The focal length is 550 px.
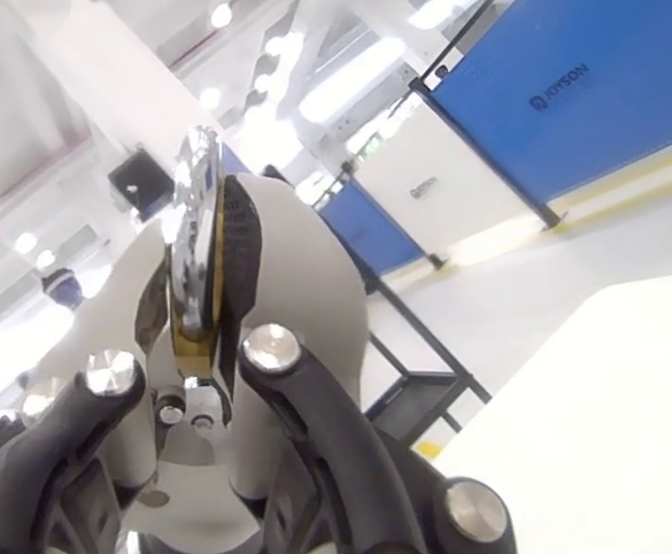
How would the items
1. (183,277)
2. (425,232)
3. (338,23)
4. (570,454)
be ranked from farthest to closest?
(338,23) → (425,232) → (570,454) → (183,277)

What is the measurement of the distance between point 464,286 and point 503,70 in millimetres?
1408

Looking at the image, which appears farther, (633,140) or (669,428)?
(633,140)

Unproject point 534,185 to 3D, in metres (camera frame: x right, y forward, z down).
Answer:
(1.076, 3.314, -0.508)

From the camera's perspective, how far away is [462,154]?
340.5 centimetres

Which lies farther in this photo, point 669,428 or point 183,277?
point 669,428

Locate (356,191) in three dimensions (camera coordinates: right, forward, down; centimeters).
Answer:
(13.9, 427.3, -64.0)

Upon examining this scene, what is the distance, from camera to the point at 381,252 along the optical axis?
4595mm

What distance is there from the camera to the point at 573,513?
46.1 cm

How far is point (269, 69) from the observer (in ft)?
18.592

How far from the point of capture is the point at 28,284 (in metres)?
5.497

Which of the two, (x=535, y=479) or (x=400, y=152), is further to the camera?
(x=400, y=152)

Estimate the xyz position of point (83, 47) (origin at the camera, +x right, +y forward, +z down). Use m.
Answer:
(-1.272, 2.541, -1.168)

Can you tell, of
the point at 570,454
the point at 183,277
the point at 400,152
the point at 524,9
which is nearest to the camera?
the point at 183,277

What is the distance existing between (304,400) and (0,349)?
6461 mm

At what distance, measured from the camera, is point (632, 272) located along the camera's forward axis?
90.46 inches

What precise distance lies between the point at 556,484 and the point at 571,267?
2440mm

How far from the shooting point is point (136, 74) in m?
2.587

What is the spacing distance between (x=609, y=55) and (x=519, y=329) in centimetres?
121.6

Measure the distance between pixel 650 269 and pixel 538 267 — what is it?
89.1 centimetres

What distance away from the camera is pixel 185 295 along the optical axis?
0.102m

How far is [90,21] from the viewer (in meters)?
2.580

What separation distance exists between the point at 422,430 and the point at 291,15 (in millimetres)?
5061
